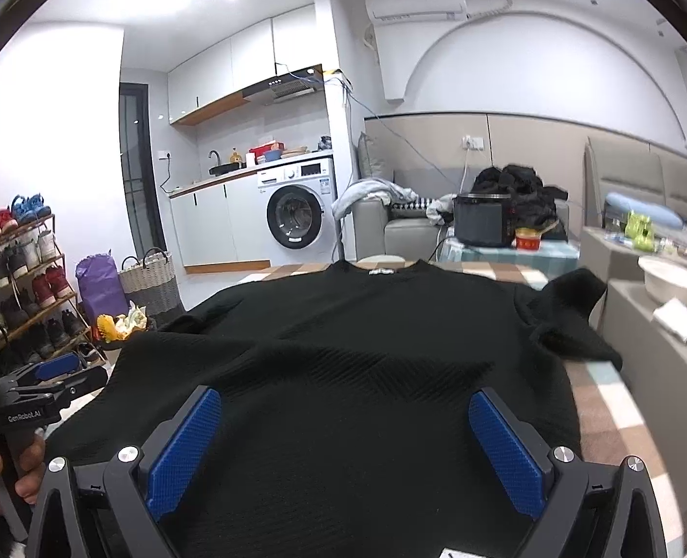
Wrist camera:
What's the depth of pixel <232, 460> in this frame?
0.7 feet
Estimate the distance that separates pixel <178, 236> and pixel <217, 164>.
3.3 feet
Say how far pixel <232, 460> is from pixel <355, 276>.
1.5 feet
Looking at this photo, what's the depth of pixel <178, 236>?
10.5 feet
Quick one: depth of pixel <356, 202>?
6.9 feet
